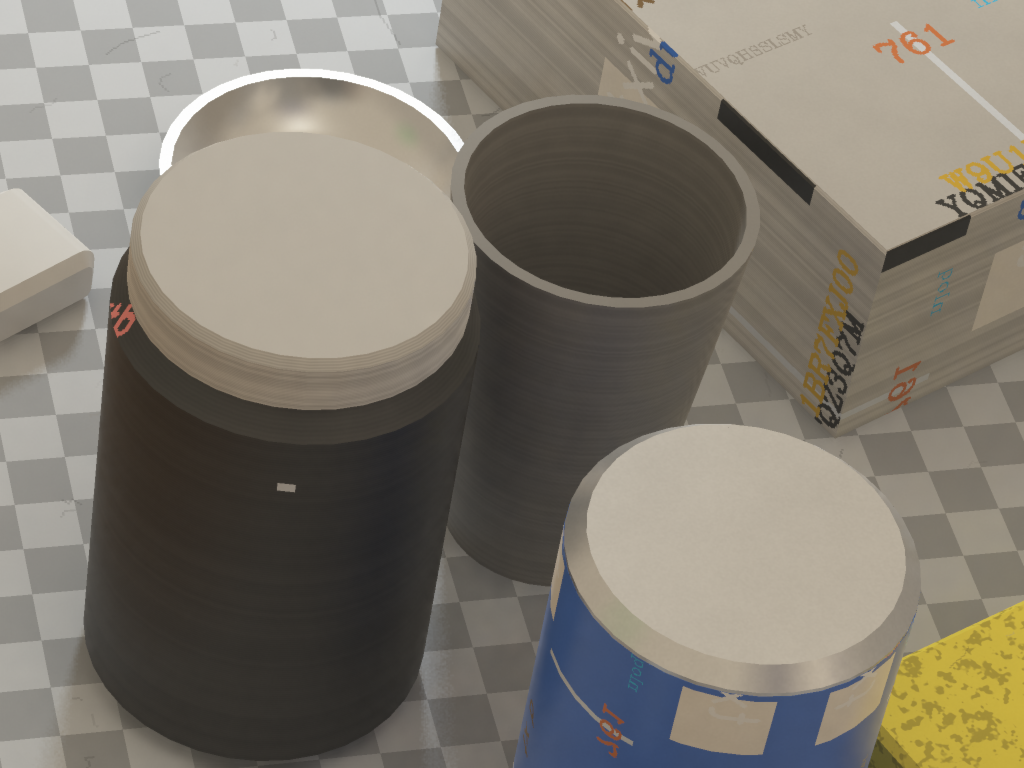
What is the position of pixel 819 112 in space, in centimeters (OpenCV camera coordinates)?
(7.6, -6.7, 94.3)

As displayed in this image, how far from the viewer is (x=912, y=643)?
0.911m

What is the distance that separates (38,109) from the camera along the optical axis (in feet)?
3.290

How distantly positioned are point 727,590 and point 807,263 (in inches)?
7.46

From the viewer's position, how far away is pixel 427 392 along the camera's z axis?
0.791 m

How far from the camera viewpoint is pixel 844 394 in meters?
0.945

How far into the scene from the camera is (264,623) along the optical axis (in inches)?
32.21

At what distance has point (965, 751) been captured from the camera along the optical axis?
0.849 m

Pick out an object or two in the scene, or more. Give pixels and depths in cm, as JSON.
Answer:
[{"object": "jar", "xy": [278, 443], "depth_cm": 77.9}]

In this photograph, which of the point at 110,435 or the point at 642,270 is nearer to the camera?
the point at 110,435

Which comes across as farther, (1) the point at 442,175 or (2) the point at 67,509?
(1) the point at 442,175

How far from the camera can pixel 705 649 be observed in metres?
0.752

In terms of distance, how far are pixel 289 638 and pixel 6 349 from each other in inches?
6.05

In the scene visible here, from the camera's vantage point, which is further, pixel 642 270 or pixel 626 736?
pixel 642 270

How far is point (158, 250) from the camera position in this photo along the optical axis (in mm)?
785

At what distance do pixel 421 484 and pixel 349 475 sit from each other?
24mm

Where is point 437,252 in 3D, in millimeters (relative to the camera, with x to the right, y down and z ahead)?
(-16, -27, 795)

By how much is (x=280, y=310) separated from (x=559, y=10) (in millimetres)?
233
